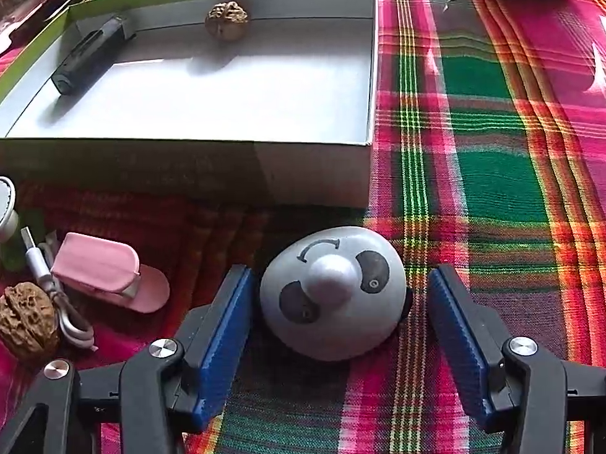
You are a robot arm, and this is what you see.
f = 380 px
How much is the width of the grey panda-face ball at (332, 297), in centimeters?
4.4 cm wide.
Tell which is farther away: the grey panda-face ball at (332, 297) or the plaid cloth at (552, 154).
I'd go with the plaid cloth.
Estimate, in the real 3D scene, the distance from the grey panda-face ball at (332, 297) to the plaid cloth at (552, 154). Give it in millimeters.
Roughly 127 mm in a straight line.
